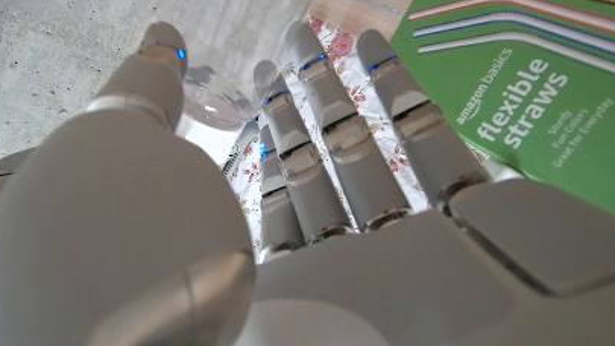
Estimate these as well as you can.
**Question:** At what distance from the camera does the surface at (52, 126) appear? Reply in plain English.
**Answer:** Approximately 24.6 inches.

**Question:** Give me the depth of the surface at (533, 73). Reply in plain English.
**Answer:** 7.0 inches.

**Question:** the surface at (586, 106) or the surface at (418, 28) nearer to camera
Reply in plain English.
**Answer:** The surface at (586, 106) is in front.

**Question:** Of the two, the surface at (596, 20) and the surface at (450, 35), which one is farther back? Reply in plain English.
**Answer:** The more distant is the surface at (450, 35).

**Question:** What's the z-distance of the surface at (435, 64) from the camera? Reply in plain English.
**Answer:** 8.1 inches.

